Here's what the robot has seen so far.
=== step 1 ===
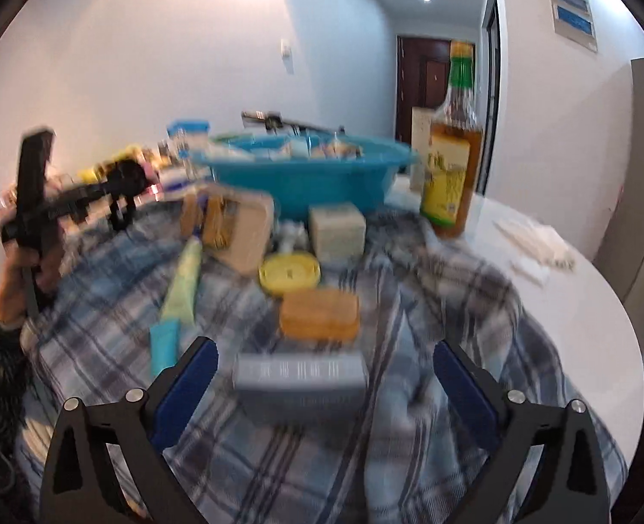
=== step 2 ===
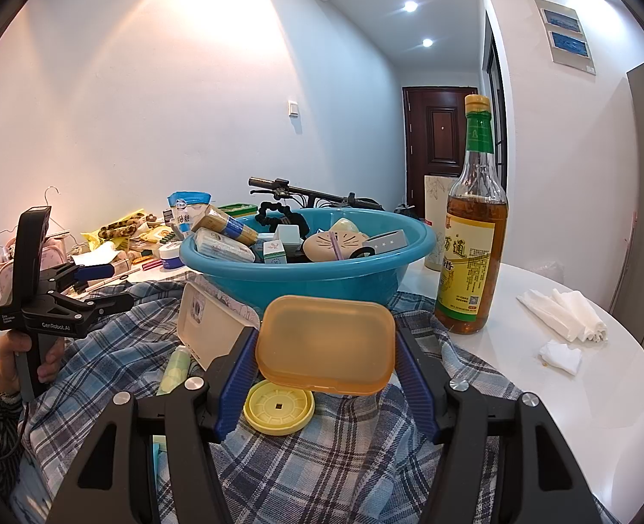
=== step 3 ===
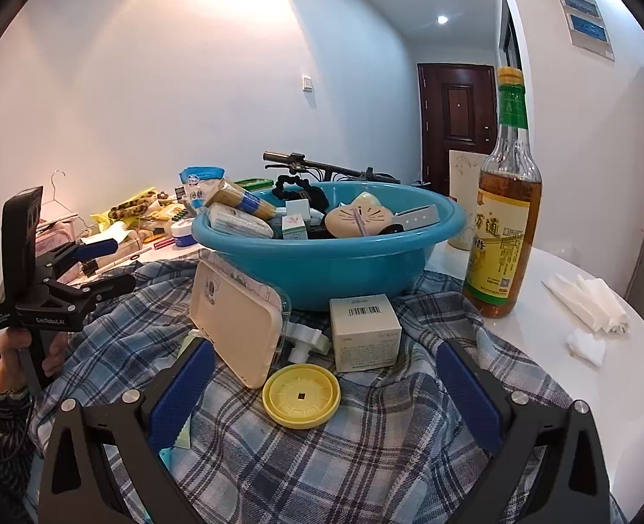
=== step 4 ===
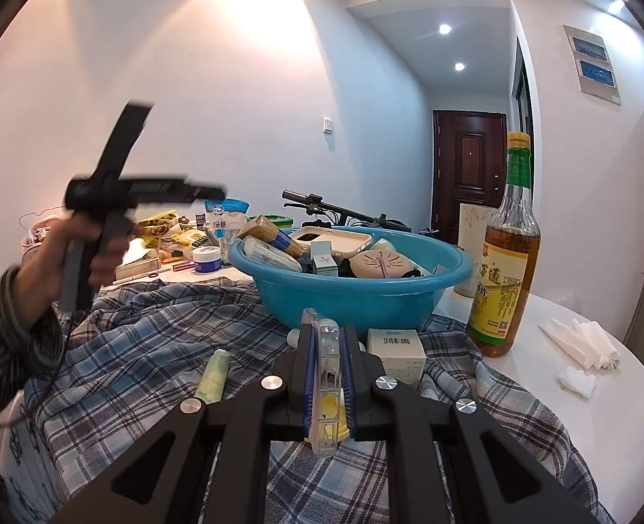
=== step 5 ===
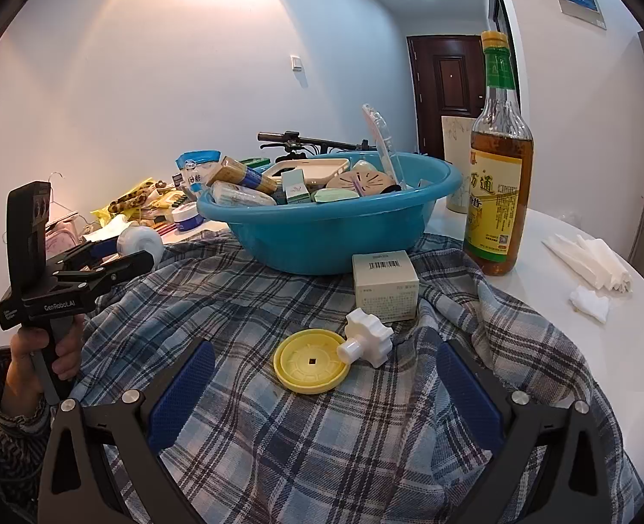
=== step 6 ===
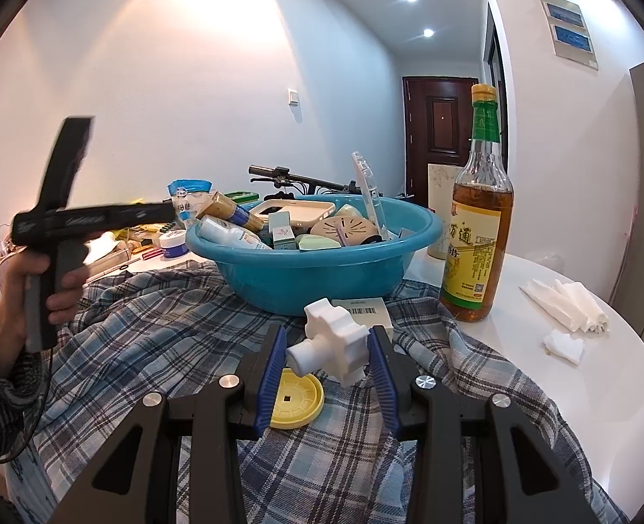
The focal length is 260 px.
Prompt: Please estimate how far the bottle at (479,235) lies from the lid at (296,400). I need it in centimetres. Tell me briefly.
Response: Estimated: 23.0 centimeters.

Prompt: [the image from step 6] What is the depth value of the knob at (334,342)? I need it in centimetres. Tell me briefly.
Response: Roughly 11.4 centimeters from the viewpoint.

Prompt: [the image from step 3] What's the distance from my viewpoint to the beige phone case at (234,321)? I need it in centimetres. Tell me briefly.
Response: That's 21.9 centimeters.

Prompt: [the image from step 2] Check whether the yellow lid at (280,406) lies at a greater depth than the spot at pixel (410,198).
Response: no

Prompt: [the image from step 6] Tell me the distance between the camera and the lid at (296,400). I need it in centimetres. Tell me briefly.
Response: It's about 18.7 centimeters away.

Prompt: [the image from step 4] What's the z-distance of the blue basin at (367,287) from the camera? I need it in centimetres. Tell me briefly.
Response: Looks like 22.0 centimeters.

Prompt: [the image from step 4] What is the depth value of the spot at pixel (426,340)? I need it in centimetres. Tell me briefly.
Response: Estimated at 25.3 centimeters.

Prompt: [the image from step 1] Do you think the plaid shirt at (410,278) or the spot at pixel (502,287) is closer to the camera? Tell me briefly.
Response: The spot at pixel (502,287).

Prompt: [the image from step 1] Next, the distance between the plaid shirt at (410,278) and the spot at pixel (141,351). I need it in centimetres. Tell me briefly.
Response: Close to 25.4 centimeters.

